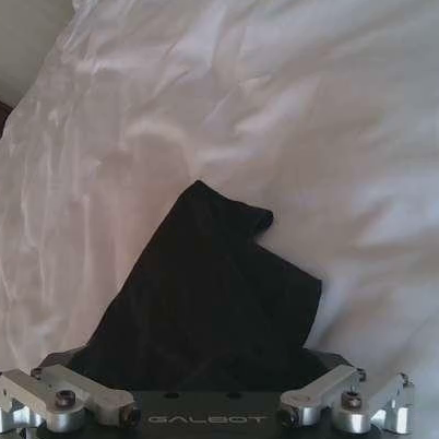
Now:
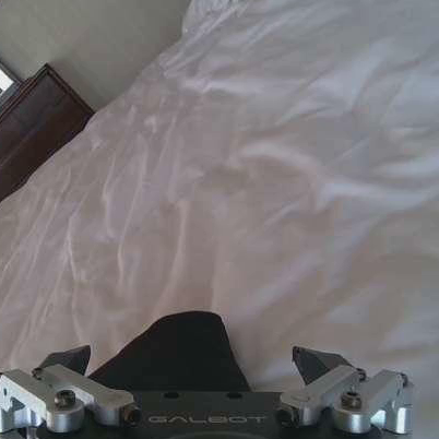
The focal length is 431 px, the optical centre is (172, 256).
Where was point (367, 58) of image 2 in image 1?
[215, 10]
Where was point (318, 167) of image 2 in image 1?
[188, 135]
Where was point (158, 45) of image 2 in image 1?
[63, 24]
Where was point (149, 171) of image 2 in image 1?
[55, 170]
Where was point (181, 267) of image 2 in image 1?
[90, 264]
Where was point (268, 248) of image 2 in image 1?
[155, 229]
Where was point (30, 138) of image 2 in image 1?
out of view
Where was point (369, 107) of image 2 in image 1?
[224, 62]
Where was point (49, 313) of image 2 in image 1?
out of view
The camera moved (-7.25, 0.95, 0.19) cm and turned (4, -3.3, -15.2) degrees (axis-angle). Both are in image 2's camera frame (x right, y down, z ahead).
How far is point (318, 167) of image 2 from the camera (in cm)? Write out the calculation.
Match in image 1: (188, 135)
Lens distortion: small
Corrected for the turn = (188, 135) rotated by (-4, 3.3, 15.2) degrees = (239, 177)
Disparity in x = 239 − 318 = -79 px
Pixels from centre = 239 − 172 = 67 px
Depth = (focal length × move right − pixels from centre × move ahead) ÷ disparity = (431 × (-7.25) − 67 × 0.19) ÷ (-79) = (-3124.75 − 12.73) ÷ (-79) = -3137.48 ÷ (-79) = 39.7 cm
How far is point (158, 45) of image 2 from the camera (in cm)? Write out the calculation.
Match in image 1: (63, 24)
Lens distortion: small
Corrected for the turn = (63, 24) rotated by (-4, 3.3, 15.2) degrees = (150, 47)
Disparity in x = 150 − 158 = -8 px, too small to triangulate
Estimated depth ≈ 337.3 cm
